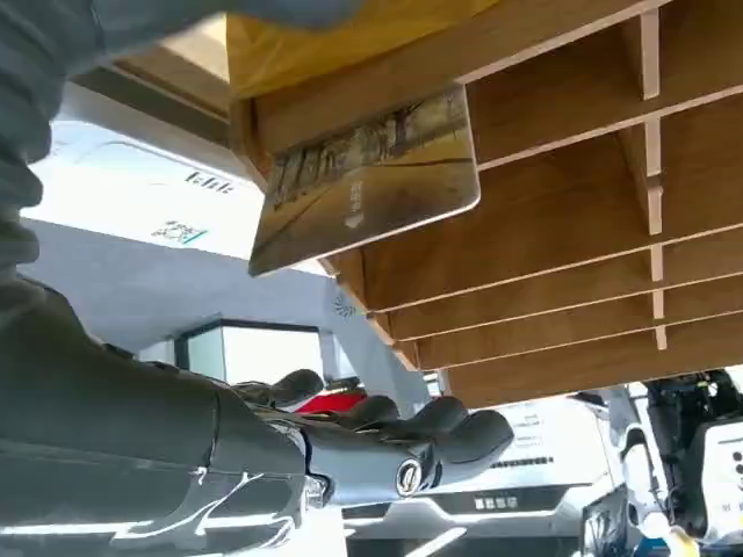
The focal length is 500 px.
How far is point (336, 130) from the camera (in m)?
0.13
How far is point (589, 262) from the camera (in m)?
0.18
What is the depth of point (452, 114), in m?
0.11
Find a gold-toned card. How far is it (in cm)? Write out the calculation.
Position in the image: (368, 174)
Endpoints: (260, 218), (472, 144)
Size in pixels = √((472 − 260)² + (218 − 144)²) = 225 px
Actual size ≈ 5.3 cm
Distance from the camera = focal length × actual size / size in pixels = 500 × 5.3 / 225 = 11.8 cm
